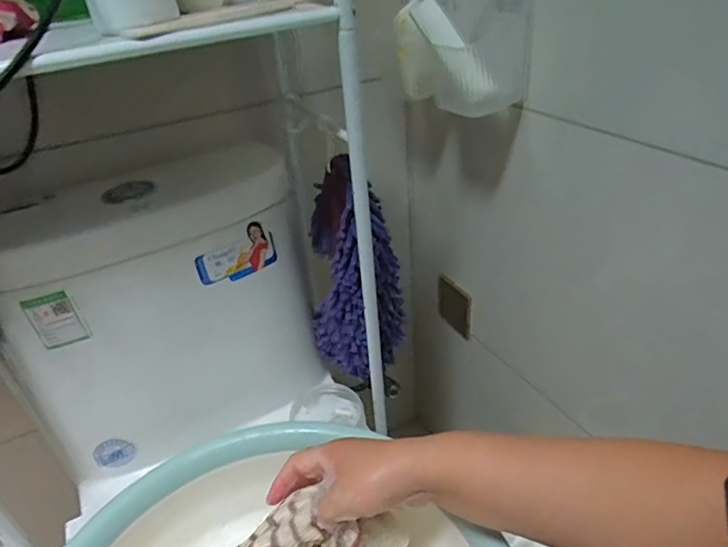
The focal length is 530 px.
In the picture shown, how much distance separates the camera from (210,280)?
63.7 centimetres

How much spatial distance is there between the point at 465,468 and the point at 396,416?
100.7 centimetres

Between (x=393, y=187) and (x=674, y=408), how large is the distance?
0.651 meters

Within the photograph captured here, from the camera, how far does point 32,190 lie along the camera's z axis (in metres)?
0.642

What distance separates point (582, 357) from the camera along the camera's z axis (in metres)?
1.012

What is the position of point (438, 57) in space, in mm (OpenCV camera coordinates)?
(86, -248, 608)

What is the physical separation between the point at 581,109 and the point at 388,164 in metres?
0.468

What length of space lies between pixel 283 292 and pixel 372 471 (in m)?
0.399

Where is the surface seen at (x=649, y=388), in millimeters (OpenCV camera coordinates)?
(515, 207, 957)

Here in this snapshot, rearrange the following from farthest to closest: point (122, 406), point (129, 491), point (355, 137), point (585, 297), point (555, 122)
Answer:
point (585, 297), point (122, 406), point (555, 122), point (355, 137), point (129, 491)

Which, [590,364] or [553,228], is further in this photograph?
[590,364]

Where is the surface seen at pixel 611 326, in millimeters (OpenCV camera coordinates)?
(428, 92, 915)

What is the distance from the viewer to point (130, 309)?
2.167 feet

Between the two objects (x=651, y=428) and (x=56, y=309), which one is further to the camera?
(x=651, y=428)

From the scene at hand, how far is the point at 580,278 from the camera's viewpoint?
865 mm

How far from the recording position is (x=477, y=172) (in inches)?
31.84

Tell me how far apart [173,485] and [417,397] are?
0.910 metres

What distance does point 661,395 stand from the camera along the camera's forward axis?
3.120 ft

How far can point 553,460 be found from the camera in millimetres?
357

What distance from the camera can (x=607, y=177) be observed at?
0.620m

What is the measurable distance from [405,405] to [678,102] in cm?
104.6

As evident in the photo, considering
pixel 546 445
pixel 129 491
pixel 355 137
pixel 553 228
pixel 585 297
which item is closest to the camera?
pixel 546 445
